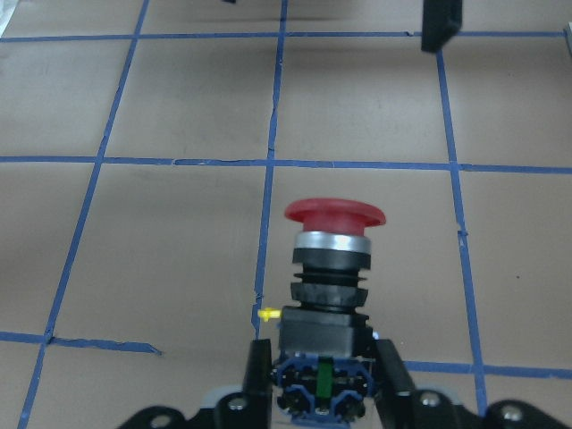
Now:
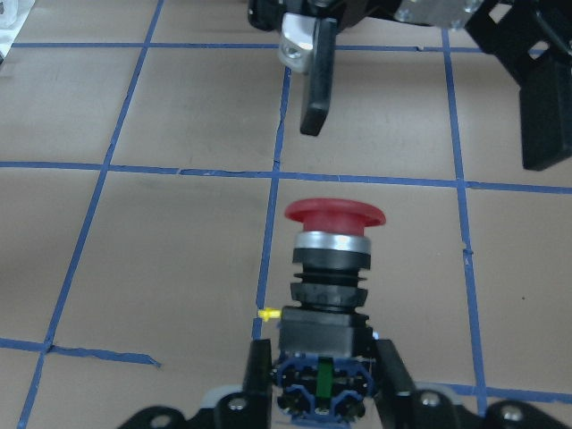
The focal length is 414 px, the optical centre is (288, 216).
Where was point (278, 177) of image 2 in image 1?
[273, 165]
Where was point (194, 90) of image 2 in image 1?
[186, 80]
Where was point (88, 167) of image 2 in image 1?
[81, 160]
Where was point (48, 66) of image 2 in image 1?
[38, 60]
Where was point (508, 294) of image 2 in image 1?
[502, 273]
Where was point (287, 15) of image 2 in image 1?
moved
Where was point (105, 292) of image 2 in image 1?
[103, 284]
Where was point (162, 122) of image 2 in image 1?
[154, 113]
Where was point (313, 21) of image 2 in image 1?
moved
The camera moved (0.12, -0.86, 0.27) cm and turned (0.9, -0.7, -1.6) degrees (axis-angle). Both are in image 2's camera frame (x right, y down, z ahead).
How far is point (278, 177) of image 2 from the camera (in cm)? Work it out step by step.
Same point in image 1: (273, 165)
Lens distortion: small
Without the rotation = (273, 165) rotated by (-0.9, 0.7, 1.6) degrees = (279, 171)
Parallax in y = 171 − 177 = -6 px, too small to triangulate
Depth ≈ 55.5 cm
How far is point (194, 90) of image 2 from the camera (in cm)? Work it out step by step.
Same point in image 1: (186, 80)
Lens distortion: small
Without the rotation = (186, 80) rotated by (-0.9, 0.7, 1.6) degrees = (196, 85)
Parallax in y = 85 − 90 = -5 px, too small to triangulate
Depth ≈ 63.1 cm
